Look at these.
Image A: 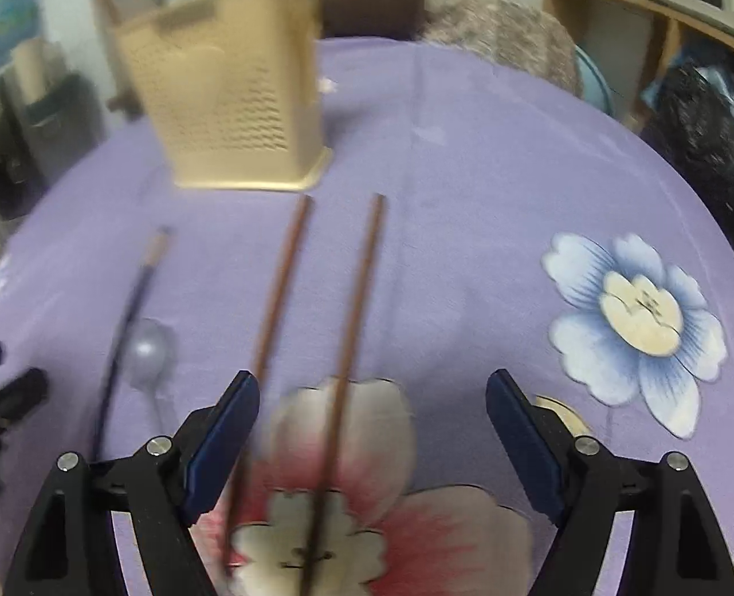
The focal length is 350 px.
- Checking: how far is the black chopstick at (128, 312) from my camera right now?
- around 187mm
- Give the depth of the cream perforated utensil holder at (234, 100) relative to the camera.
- around 191mm
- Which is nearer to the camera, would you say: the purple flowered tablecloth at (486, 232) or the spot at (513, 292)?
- the spot at (513, 292)
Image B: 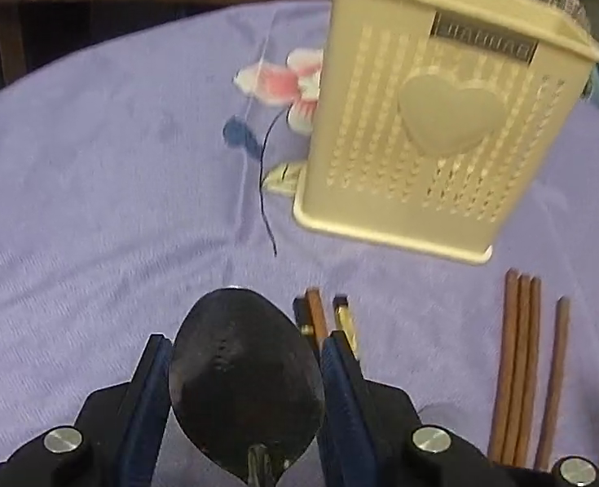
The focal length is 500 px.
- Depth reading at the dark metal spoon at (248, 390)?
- around 109mm
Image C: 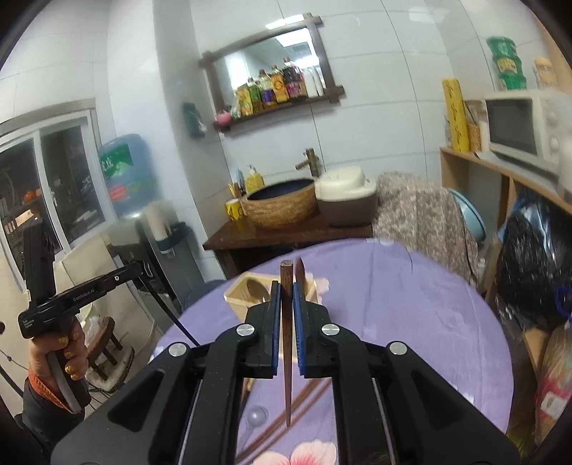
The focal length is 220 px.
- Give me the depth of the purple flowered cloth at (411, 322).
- around 353mm
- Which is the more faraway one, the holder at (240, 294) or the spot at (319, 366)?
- the holder at (240, 294)
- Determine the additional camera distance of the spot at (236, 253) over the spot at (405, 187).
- around 376mm
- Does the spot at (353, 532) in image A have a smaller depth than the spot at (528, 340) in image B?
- yes
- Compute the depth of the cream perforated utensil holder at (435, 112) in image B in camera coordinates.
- around 238mm
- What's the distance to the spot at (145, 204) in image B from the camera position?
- around 293mm
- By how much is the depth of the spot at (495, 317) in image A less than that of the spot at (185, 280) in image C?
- 928mm
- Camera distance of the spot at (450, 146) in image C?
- around 871mm
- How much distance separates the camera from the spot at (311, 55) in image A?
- around 193mm
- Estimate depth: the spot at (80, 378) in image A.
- around 159mm
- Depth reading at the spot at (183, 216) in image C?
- around 1072mm
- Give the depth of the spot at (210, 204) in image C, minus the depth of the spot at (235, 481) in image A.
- 1002mm
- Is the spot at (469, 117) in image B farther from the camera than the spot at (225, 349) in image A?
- yes
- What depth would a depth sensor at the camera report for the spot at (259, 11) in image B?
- around 501mm
